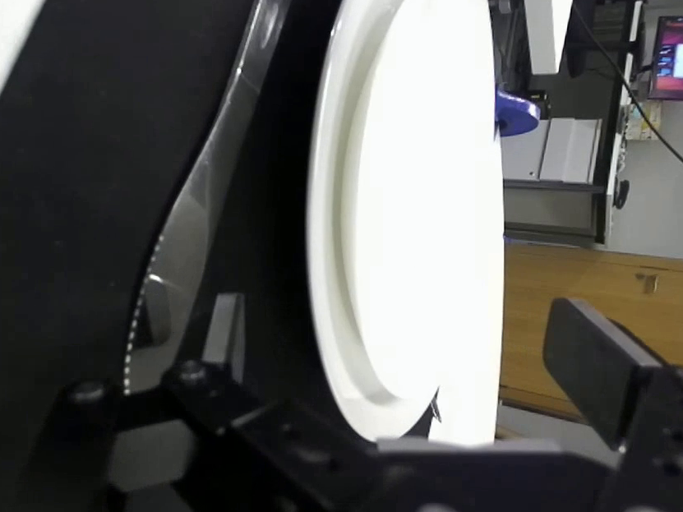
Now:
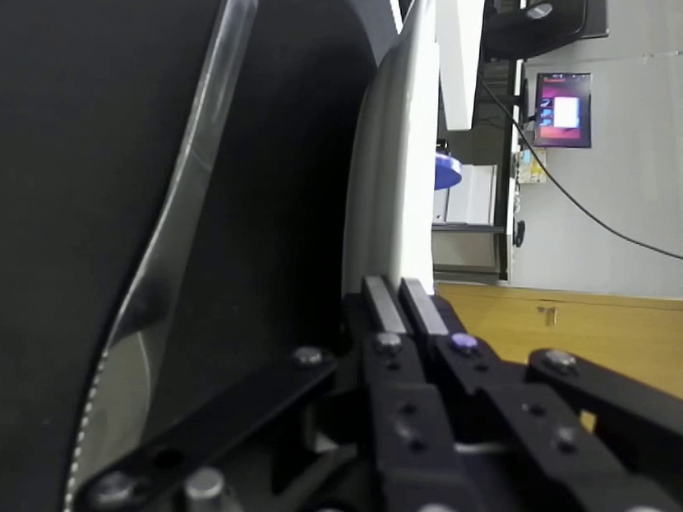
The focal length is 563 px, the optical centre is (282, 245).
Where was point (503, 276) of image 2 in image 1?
[599, 239]
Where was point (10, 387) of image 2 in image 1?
[85, 249]
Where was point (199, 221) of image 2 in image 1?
[247, 137]
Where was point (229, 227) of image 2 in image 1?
[276, 145]
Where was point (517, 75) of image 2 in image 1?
[634, 18]
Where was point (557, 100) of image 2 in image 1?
[680, 47]
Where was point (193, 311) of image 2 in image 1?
[240, 214]
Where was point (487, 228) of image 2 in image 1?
[585, 187]
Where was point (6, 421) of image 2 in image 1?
[82, 274]
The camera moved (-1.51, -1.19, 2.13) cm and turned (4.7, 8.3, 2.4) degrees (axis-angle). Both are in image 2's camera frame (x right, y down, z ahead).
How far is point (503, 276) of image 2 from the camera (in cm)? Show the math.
Match in image 1: (599, 239)
Lens distortion: small
Without the rotation = (599, 239) rotated by (-4.7, -8.3, -2.4) degrees = (500, 273)
Parallax in x = 500 − 503 = -3 px, too small to triangulate
Estimated depth ≈ 363.6 cm
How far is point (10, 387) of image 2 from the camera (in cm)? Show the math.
Match in image 1: (85, 249)
Lens distortion: small
Without the rotation = (85, 249) rotated by (-4.7, -8.3, -2.4) degrees = (-12, 308)
Parallax in y = 308 − 387 = -79 px
Pixels from centre = 308 − 245 = 63 px
Depth = (focal length × move down − pixels from centre × move ahead) ÷ parallax = (563 × (-1.19) − 63 × 2.13) ÷ (-79) = (-669.97 − 134.19) ÷ (-79) = -804.16 ÷ (-79) = 10.2 cm
